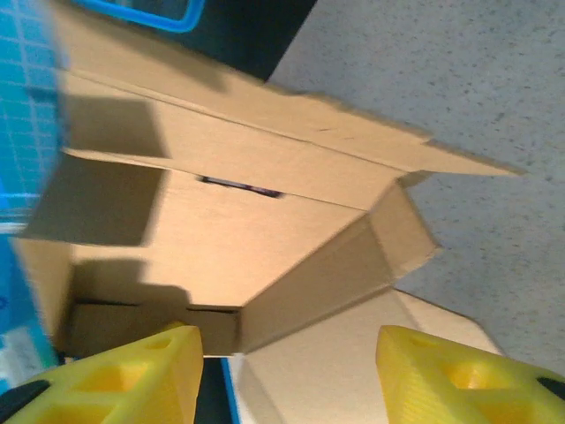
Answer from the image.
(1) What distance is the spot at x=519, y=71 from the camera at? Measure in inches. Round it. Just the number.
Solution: 10
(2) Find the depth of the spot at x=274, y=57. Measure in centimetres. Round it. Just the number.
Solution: 54
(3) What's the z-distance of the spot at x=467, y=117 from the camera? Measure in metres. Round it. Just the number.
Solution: 0.30
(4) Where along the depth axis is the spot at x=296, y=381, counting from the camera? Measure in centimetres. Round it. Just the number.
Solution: 26
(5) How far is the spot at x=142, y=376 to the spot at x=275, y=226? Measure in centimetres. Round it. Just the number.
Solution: 13
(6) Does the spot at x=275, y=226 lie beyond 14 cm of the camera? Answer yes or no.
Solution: Yes
